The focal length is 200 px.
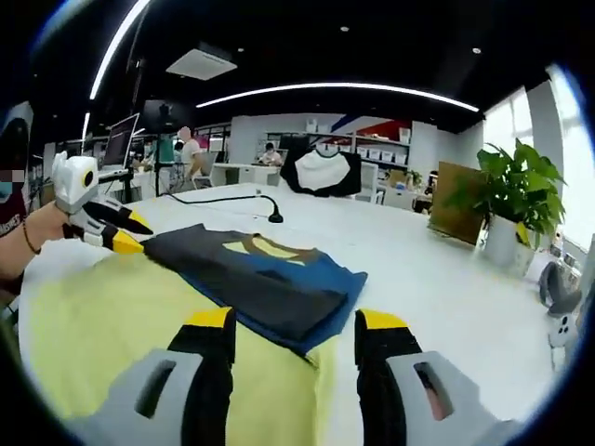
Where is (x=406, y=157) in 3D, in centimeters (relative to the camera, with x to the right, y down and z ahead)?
(273.7, -159.5, 408.6)

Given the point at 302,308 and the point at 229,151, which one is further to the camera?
the point at 229,151

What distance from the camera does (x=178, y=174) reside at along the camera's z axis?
2.051 metres

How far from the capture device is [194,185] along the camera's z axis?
2137mm

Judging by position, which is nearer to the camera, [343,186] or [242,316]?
[242,316]

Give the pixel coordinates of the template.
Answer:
(112,316)

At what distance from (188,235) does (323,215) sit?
0.410 meters

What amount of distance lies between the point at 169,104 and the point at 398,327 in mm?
2342

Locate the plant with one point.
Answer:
[507,186]

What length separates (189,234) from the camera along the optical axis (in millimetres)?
319

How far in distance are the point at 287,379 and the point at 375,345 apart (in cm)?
9.3

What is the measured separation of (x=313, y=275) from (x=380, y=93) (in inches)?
188.02

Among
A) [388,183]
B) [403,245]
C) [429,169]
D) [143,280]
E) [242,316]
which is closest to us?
[242,316]

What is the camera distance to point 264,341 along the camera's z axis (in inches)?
5.91

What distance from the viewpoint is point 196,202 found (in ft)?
1.884

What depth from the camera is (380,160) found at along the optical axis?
435.2cm

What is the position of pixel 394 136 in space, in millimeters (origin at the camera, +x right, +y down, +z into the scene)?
(2540, -2209, 4220)

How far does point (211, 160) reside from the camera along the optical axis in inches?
91.67

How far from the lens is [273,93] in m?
4.409
